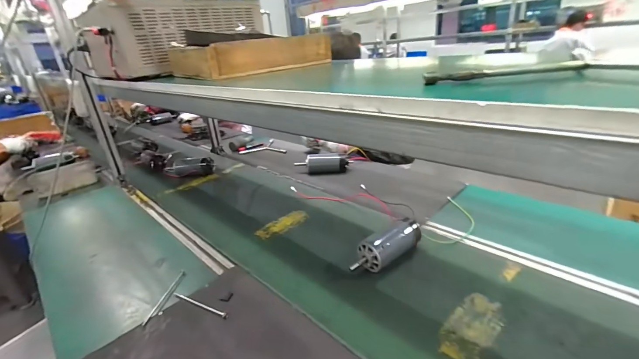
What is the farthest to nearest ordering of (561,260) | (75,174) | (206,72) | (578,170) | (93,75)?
1. (75,174)
2. (93,75)
3. (561,260)
4. (206,72)
5. (578,170)

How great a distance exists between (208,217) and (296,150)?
0.592 meters

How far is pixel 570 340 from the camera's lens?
0.493 meters

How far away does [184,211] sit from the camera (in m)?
1.001

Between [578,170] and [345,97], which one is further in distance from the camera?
[345,97]

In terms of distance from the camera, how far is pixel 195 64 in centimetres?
64.3

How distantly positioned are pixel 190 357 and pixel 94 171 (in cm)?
114.1

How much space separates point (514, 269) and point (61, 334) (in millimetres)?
923

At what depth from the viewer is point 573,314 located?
1.733 feet

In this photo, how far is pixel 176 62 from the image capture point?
2.448 feet

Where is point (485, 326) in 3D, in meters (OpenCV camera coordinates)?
(0.285, 0.252, 0.534)

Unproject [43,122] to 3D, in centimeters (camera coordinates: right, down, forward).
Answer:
(-187.6, -39.1, 211.8)

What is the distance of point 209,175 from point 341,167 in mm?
528

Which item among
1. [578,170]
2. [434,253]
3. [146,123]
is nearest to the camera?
[578,170]

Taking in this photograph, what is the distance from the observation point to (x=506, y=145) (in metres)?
0.238

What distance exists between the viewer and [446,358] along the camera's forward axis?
1.572ft

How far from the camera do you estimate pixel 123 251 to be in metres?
0.806

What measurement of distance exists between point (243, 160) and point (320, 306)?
94.2 centimetres

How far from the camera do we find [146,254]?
2.566 feet

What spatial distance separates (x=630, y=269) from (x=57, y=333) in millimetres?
1232

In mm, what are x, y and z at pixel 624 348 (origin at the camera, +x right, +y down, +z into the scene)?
(454, 251, 463)

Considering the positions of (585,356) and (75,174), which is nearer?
(585,356)

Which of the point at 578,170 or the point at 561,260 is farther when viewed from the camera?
the point at 561,260
